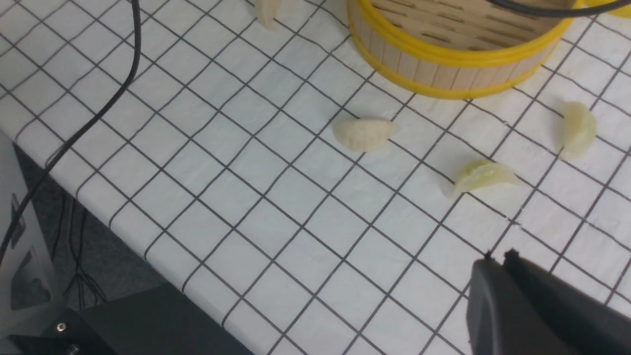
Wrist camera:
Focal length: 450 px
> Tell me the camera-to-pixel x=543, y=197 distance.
40.5 cm.
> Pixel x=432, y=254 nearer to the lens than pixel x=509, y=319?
No.
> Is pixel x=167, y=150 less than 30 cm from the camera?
No.
